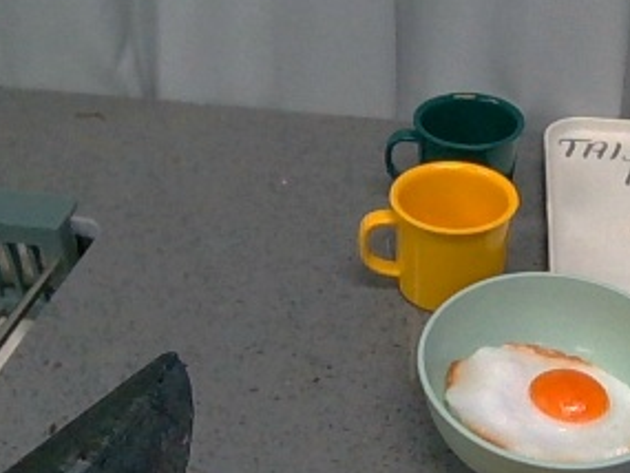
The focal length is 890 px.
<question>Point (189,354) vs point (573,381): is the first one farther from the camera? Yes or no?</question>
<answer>yes</answer>
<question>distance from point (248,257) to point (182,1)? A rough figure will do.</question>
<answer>255 mm</answer>
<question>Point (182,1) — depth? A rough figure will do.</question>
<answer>739 mm</answer>
